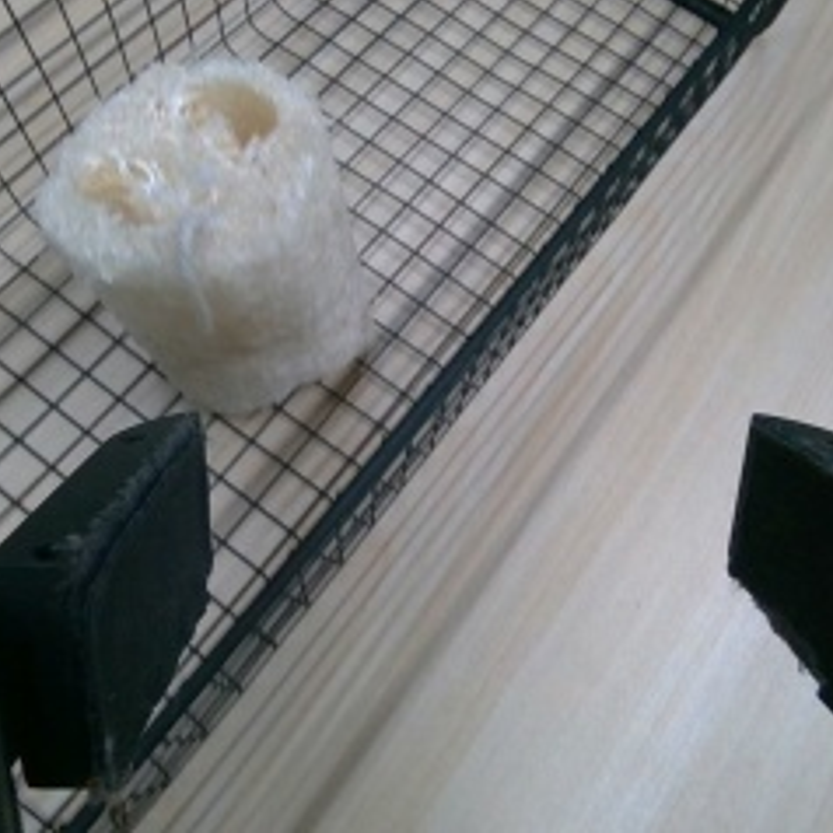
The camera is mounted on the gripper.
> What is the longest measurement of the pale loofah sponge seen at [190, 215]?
85 mm
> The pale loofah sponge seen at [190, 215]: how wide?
56 mm
